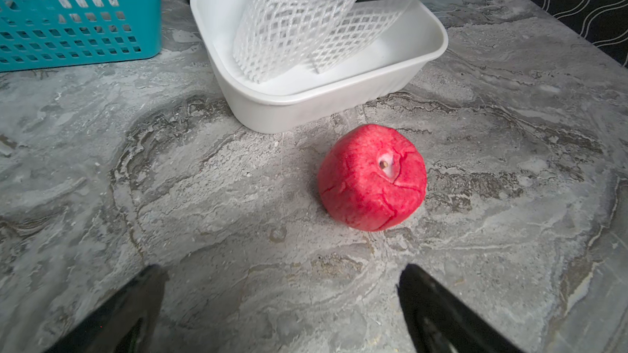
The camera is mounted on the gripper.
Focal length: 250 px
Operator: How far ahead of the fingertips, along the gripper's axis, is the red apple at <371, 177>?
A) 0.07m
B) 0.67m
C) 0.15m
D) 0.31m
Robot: A) 0.07m
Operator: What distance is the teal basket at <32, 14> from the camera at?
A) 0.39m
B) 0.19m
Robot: B) 0.19m
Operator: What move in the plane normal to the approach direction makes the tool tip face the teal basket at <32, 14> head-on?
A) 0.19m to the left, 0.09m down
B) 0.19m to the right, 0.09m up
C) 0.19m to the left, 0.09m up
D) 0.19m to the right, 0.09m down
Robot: C) 0.19m to the left, 0.09m up
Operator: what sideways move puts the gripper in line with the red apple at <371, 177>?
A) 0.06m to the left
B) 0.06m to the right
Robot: B) 0.06m to the right
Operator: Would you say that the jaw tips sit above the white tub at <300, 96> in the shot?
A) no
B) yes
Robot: A) no
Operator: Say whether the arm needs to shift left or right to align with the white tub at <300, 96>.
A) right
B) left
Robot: A) right
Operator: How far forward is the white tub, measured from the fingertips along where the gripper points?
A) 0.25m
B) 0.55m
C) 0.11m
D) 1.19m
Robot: C) 0.11m
